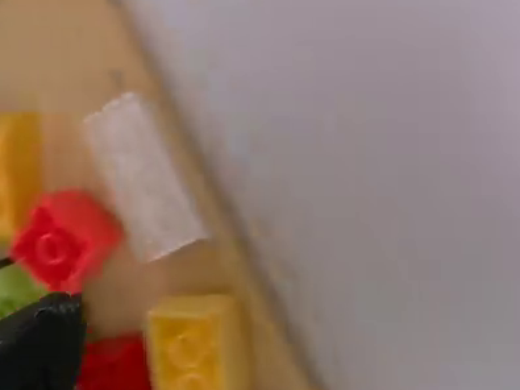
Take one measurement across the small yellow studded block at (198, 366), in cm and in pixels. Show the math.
Real size ≈ 3.8 cm
Edge pixels: (149, 369), (248, 363)
Size in the image = √((248 − 149)² + (369 − 363)²) = 99 px
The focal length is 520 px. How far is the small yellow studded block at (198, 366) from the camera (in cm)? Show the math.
Distance = focal length × real size ÷ size in the image = 520 × 3.8 ÷ 99 = 20.0 cm
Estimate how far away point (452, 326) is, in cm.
19.0
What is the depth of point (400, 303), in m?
0.20
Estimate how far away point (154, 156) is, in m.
0.20
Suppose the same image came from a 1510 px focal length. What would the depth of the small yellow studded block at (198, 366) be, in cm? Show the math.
Distance = focal length × real size ÷ size in the image = 1510 × 3.8 ÷ 99 = 58.0 cm
